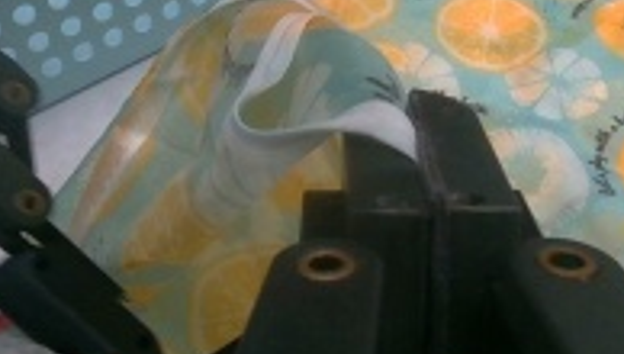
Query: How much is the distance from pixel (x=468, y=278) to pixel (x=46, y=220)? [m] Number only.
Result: 0.095
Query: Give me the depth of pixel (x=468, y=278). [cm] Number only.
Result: 8.1
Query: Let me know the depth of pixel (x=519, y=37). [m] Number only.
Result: 0.314
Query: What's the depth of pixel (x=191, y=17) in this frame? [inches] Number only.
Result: 13.1
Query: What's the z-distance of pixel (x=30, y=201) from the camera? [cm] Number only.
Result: 14.2
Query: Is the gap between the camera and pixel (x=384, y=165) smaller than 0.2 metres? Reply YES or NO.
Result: YES
